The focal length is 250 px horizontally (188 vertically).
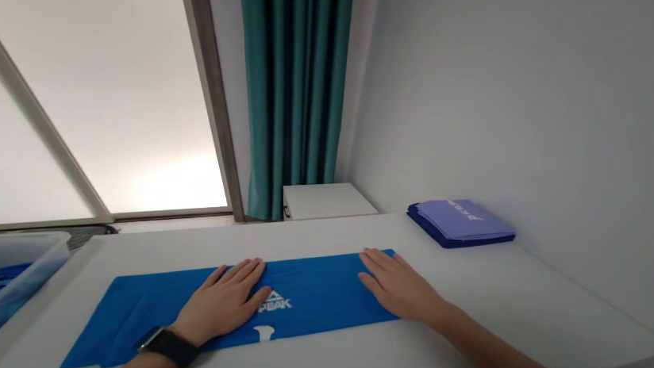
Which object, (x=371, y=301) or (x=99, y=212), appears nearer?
(x=371, y=301)

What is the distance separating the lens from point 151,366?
9.85 inches

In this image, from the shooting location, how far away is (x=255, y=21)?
37.65 inches

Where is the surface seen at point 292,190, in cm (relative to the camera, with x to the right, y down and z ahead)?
(-21.2, 5.2, 150.9)

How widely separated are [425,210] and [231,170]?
1.211 m

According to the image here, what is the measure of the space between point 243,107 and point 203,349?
3.998ft

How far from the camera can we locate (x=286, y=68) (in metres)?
1.096

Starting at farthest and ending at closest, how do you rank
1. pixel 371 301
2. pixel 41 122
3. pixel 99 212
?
pixel 99 212, pixel 41 122, pixel 371 301

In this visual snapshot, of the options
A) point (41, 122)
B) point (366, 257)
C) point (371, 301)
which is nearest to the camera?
point (371, 301)

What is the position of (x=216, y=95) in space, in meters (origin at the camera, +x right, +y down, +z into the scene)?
(-0.524, -0.560, 1.200)

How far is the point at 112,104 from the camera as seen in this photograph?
1716 millimetres

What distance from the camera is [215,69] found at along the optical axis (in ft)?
3.726

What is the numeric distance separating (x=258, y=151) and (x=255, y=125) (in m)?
0.169

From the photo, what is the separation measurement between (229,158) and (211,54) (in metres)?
0.649

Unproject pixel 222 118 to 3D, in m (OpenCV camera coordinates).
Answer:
(-0.530, -0.440, 1.266)

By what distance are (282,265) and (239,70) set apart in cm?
111.7

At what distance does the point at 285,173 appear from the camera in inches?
56.51

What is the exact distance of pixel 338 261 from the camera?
0.445 metres

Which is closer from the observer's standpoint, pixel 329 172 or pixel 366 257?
pixel 366 257

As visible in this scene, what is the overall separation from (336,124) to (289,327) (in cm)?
115.8

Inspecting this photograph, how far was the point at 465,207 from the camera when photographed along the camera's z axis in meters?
0.646

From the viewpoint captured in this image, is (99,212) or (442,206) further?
(99,212)

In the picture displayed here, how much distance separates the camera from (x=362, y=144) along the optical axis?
143.3 centimetres
